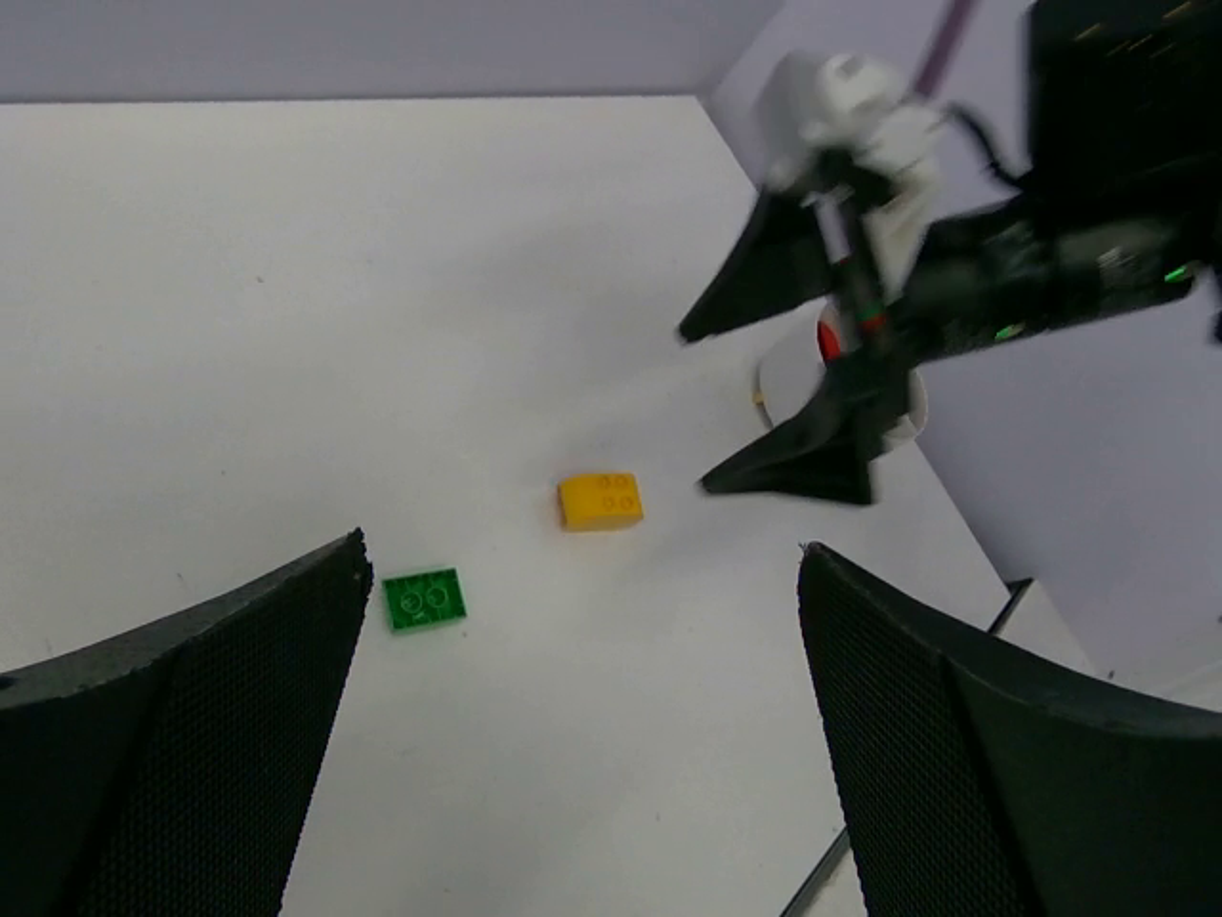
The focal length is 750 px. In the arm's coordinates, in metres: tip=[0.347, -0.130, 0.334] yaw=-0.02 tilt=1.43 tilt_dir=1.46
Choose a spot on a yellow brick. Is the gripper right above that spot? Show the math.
Yellow brick: pixel (596, 501)
Going straight down, the gripper lands at: (278, 759)
Error right in the image ≈ 0.166 m
Error up in the image ≈ 0.181 m
Image right, in the arm's axes = (cos(yaw), sin(yaw)) = (cos(-0.02), sin(-0.02)) = (1.000, -0.020)
Image up, in the arm's axes = (-sin(yaw), cos(yaw)) = (0.020, 1.000)
Move = error right · image right + error up · image up = 0.166 · (1.000, -0.020) + 0.181 · (0.020, 1.000) = (0.170, 0.178) m
New position = tip + move = (0.347, -0.130) + (0.170, 0.178) = (0.517, 0.048) m
Length of the move = √(0.170² + 0.178²) = 0.246 m
Lined up (within 0.02 m)? 0.246 ≥ 0.02, so no
